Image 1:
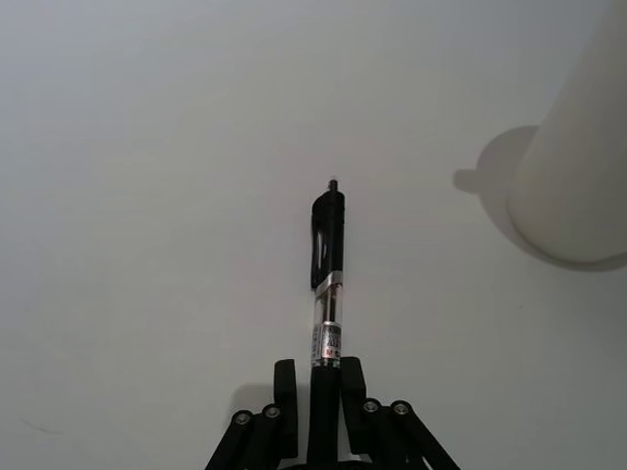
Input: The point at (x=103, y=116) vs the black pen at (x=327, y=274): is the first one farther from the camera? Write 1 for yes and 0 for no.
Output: 1
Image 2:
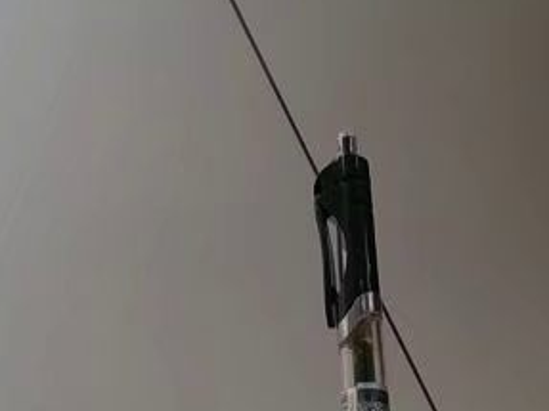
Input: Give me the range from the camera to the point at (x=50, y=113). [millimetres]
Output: around 526mm
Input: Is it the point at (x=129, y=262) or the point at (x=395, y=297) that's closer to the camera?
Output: the point at (x=129, y=262)
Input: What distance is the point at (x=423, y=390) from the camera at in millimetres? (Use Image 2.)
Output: around 617mm
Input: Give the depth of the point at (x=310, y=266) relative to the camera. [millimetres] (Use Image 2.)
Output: around 593mm
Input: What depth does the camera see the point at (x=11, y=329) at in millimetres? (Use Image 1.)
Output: around 169mm
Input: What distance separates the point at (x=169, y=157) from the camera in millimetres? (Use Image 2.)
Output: around 560mm
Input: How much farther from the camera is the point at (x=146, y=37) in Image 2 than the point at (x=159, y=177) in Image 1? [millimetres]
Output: 372mm
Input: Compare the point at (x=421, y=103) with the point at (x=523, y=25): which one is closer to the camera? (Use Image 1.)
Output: the point at (x=421, y=103)
